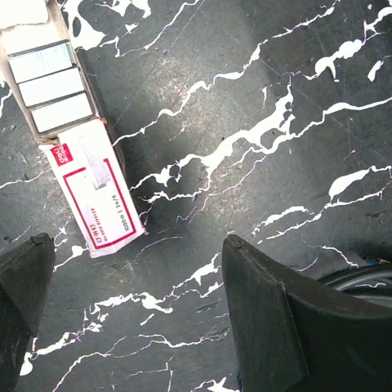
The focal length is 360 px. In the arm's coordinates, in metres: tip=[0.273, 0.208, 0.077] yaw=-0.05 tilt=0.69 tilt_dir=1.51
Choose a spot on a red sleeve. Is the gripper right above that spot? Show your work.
Red sleeve: pixel (101, 196)
Where the gripper would land: (137, 218)
Offset right in the picture: about -0.019 m
Offset up in the picture: about 0.013 m
Picture right, in the arm's axes = (cos(yaw), sin(yaw)) = (cos(-0.05), sin(-0.05)) = (0.999, -0.050)
Picture up, in the arm's axes = (-sin(yaw), cos(yaw)) = (0.050, 0.999)
Move = offset right * picture right + offset up * picture up = -0.019 * (0.999, -0.050) + 0.013 * (0.050, 0.999) = (-0.018, 0.014) m
Goal = tip + move = (0.273, 0.208) + (-0.018, 0.014) = (0.255, 0.222) m
Length of the move = sqrt((-0.018)^2 + 0.014^2) = 0.023 m
Lined up (within 0.02 m)? 0.023 >= 0.02, so no
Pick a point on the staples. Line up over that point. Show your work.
Staples: pixel (50, 85)
Where the gripper would land: (137, 218)
Offset right in the picture: about -0.047 m
Offset up in the picture: about 0.070 m
Picture right, in the arm's axes = (cos(yaw), sin(yaw)) = (cos(-0.05), sin(-0.05)) = (0.999, -0.050)
Picture up, in the arm's axes = (-sin(yaw), cos(yaw)) = (0.050, 0.999)
Move = offset right * picture right + offset up * picture up = -0.047 * (0.999, -0.050) + 0.070 * (0.050, 0.999) = (-0.043, 0.072) m
Goal = tip + move = (0.273, 0.208) + (-0.043, 0.072) = (0.230, 0.280) m
Length of the move = sqrt((-0.043)^2 + 0.072^2) = 0.084 m
Lined up already (within 0.02 m)? 0.084 >= 0.02, so no
